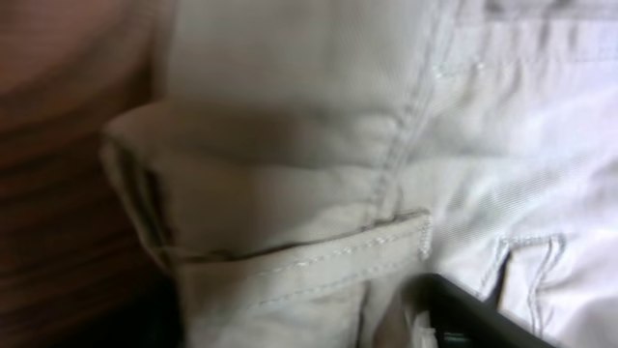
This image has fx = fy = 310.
which one closer to camera, the spot at pixel (467,81) or the spot at pixel (103,233)?
the spot at pixel (103,233)
In this image, is the spot at pixel (301,76) over 4.8 inches away from the camera?
no
Estimate how far the spot at pixel (467,81) lies from the spot at pixel (103,233) in the physical scene. Round it.
5 inches
